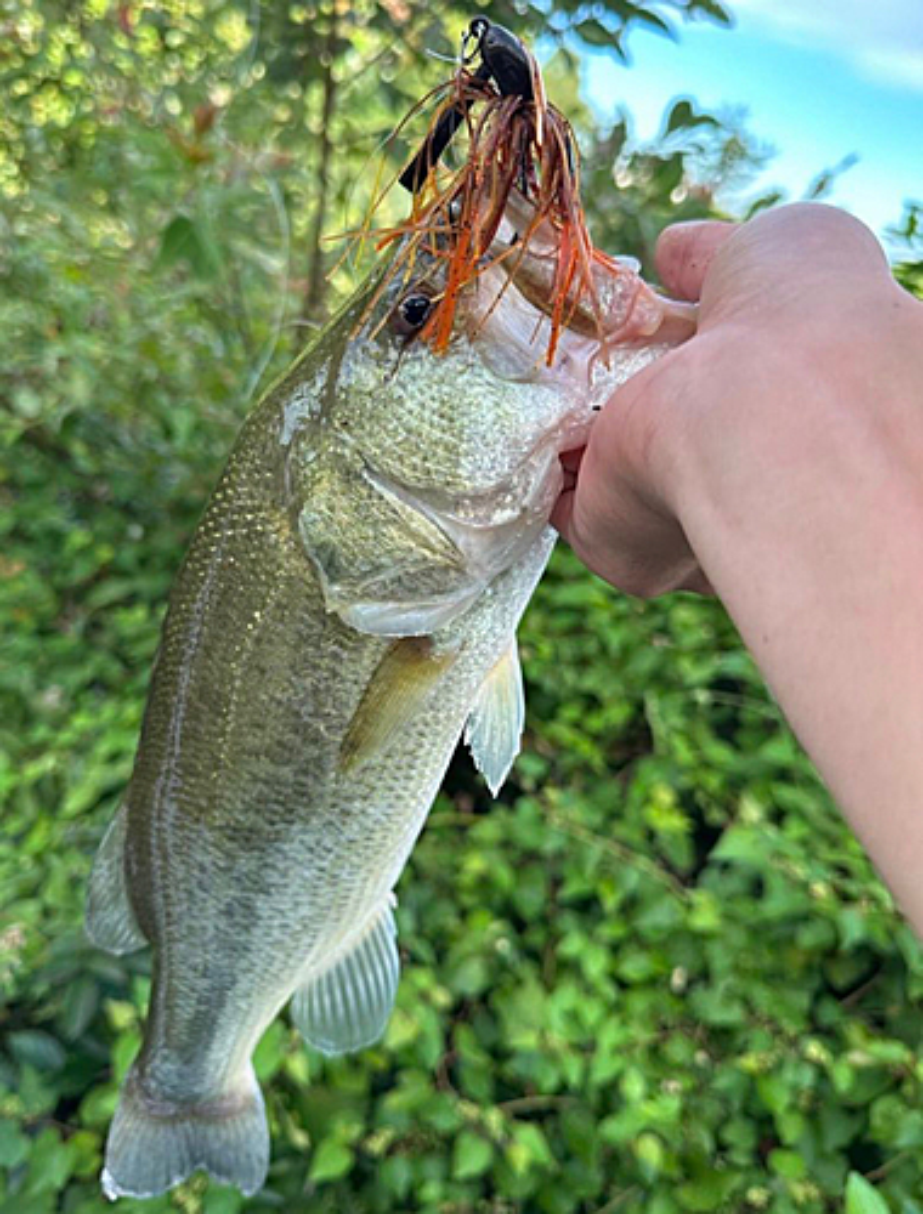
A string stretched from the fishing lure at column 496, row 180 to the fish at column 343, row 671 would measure 15 centimeters.
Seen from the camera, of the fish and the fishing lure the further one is the fish.
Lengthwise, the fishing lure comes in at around 9 centimeters.
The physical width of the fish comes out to 11 centimeters.
